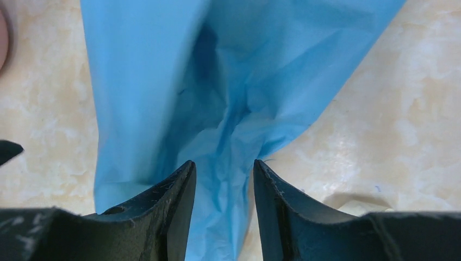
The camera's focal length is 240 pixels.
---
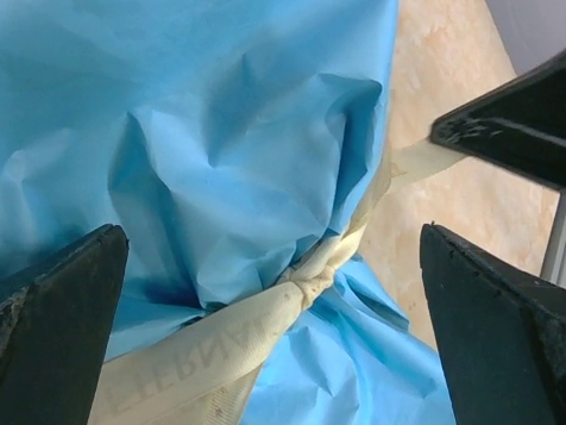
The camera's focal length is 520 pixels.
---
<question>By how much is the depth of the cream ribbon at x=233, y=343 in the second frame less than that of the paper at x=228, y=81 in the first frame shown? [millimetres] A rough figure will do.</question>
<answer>27</answer>
